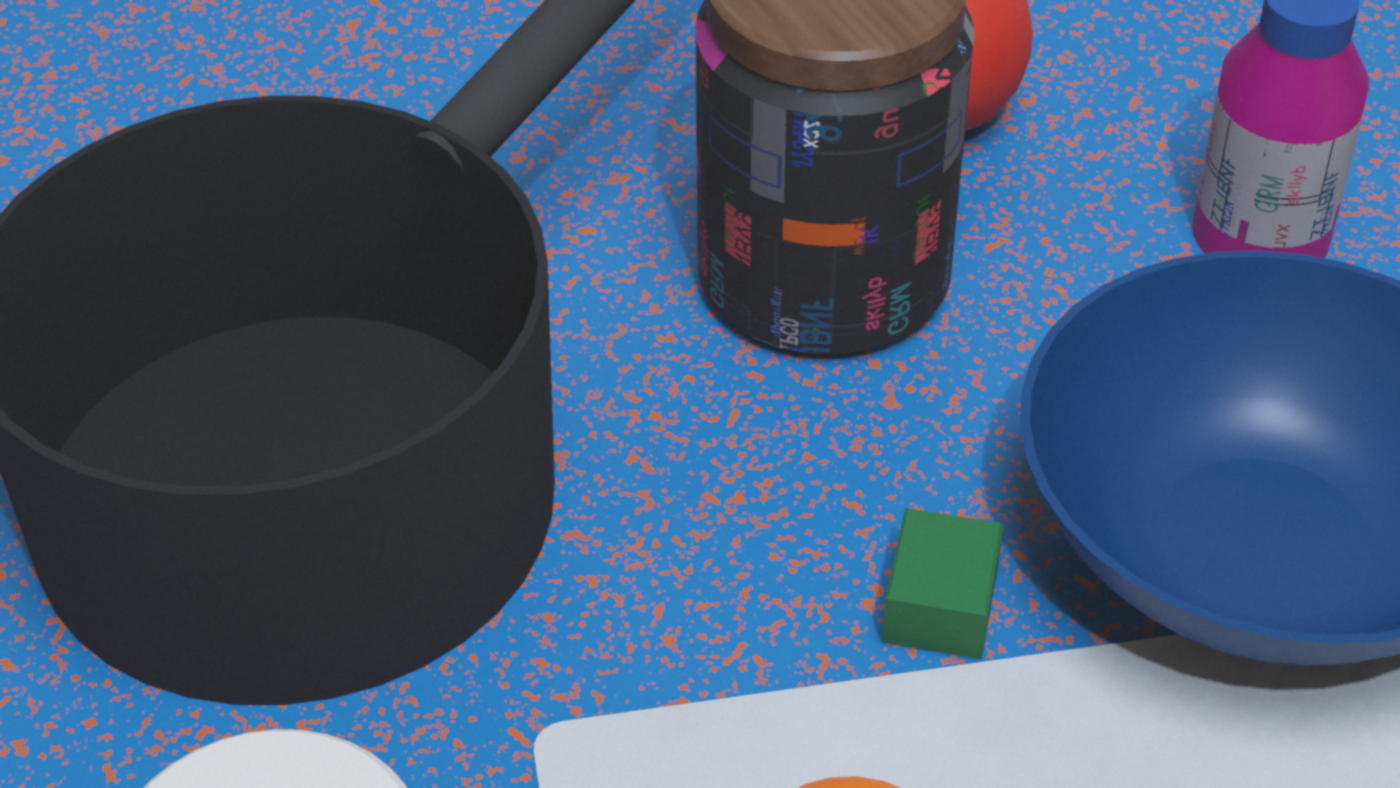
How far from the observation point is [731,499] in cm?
75.1

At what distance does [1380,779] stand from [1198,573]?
0.08 metres

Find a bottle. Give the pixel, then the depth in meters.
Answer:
(1283, 132), 0.777 meters

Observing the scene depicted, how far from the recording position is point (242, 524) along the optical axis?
63.4 cm

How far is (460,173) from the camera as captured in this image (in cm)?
73.6

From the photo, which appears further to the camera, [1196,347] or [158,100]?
[158,100]

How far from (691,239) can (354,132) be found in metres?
0.14

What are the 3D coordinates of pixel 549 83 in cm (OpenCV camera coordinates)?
(-4.8, -9.9, 75.4)

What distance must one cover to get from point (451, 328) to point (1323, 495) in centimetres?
28.8

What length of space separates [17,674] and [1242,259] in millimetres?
399

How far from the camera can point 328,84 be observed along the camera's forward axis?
35.51 inches

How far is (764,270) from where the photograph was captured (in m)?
0.77

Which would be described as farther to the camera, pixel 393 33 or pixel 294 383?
pixel 393 33

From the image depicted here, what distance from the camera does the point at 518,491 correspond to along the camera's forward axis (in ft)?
2.29

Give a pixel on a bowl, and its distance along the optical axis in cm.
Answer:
(1232, 450), 75.7 cm

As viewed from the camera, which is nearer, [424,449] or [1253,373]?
[424,449]

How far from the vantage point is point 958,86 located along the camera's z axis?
736mm

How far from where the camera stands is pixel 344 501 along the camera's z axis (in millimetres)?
638

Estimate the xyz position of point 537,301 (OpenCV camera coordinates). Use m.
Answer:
(-0.047, -0.026, 0.677)
